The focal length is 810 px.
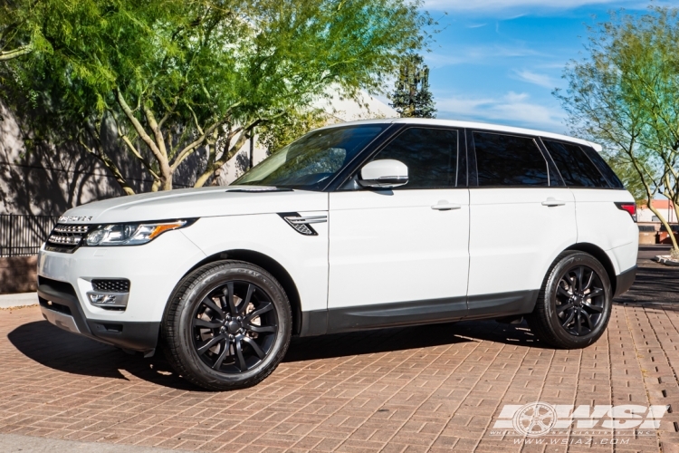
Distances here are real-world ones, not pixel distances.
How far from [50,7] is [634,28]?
81.5 feet

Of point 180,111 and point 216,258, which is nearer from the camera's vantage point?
point 216,258

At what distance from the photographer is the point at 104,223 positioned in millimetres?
5484

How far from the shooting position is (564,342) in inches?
291

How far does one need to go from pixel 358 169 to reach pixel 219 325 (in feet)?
5.18

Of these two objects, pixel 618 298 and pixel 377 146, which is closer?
pixel 377 146

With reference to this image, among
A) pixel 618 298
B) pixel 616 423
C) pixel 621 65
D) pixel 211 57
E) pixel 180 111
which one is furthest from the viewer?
pixel 621 65

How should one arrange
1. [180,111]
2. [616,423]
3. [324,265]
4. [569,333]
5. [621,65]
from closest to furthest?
[616,423] < [324,265] < [569,333] < [180,111] < [621,65]

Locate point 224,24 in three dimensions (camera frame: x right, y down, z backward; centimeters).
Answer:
(-252, -442, -1778)

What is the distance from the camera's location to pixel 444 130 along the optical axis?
686cm

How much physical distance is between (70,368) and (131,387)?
1031 millimetres

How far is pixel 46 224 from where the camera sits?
1705 cm

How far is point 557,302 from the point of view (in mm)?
7367

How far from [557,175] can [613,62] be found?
26.8 m

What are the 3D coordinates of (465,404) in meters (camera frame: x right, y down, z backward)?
(0.84, 1.19, -5.43)

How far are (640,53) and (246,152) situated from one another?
15286 mm

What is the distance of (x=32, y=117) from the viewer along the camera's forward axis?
61.9 ft

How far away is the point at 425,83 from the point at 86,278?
60087 mm

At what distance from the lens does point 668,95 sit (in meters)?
30.9

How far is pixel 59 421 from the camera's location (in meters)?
4.93

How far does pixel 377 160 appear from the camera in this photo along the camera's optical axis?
20.0 feet

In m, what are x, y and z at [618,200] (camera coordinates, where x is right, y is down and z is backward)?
(2.70, -0.25, -7.86)

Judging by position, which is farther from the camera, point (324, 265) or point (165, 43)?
point (165, 43)
